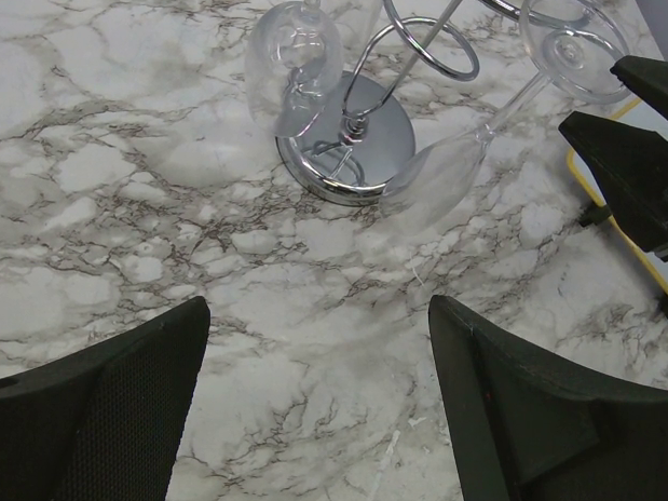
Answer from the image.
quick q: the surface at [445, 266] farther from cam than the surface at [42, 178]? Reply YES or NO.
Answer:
YES
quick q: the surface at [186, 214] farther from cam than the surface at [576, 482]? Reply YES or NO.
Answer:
YES
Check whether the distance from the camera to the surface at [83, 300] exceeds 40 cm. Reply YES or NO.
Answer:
NO
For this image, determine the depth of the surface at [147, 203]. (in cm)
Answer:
36 cm
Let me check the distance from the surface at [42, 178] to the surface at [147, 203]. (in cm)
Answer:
8 cm
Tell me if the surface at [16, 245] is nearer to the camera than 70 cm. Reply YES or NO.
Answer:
YES
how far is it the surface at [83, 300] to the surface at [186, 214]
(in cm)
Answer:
10 cm
